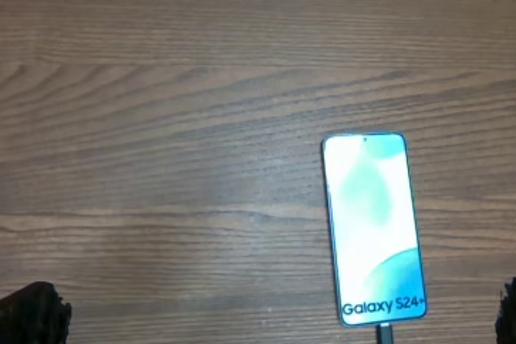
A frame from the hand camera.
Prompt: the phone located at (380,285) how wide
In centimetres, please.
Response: 7.2

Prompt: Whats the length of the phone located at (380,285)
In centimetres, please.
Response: 15.7

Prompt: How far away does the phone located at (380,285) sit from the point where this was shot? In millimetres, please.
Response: 380

